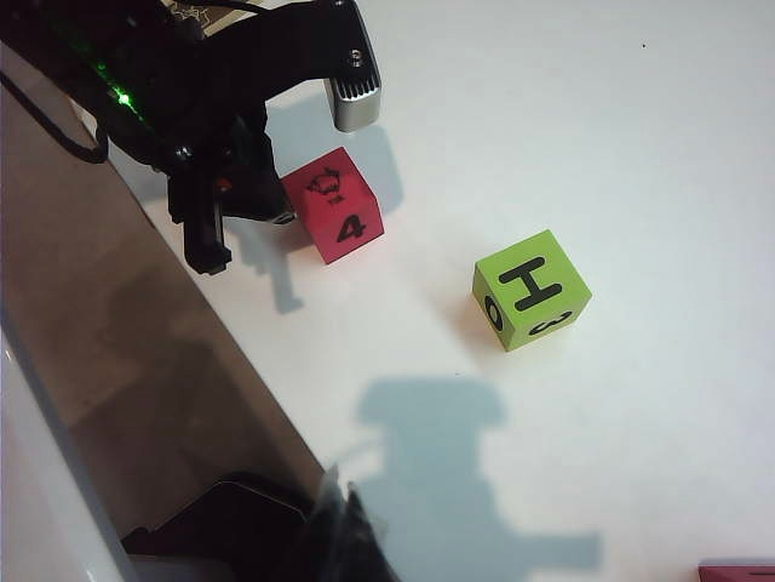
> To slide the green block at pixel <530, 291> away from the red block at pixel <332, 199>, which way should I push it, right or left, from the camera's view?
right
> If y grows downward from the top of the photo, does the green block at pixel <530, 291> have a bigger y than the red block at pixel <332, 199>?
yes
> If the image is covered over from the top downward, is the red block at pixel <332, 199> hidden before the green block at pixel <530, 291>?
yes
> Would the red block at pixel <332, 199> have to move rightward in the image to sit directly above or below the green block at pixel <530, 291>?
yes
